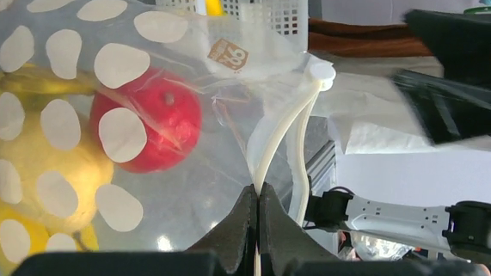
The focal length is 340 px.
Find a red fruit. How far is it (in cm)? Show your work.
Location: (168, 106)
Edges: (129, 82), (170, 167)
Span in pixels = √((170 - 129)² + (167 - 82)²) = 94 px
Physical span ≈ 5.4 cm
Distance from the camera = focal length × physical span / span in pixels = 340 × 5.4 / 94 = 19.5 cm
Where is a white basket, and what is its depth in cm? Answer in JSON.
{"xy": [280, 11], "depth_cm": 54.4}
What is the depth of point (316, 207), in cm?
75.6
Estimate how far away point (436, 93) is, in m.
0.273
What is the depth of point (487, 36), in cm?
31.1
